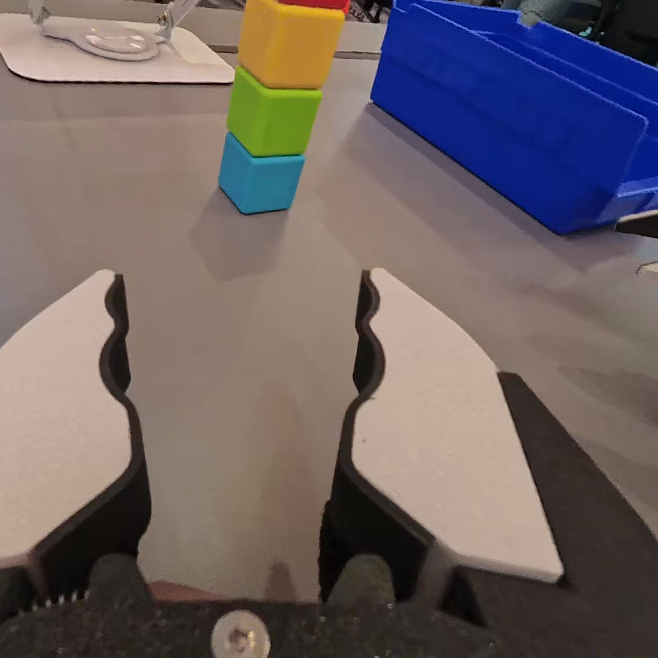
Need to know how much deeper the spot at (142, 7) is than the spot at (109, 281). 47.4 cm
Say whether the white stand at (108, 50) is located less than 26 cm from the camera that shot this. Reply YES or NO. NO
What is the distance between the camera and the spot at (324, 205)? 36.4 cm
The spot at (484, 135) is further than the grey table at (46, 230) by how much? 20.8 cm
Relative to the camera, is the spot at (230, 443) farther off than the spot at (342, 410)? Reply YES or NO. NO
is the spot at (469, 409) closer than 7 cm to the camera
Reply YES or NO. NO
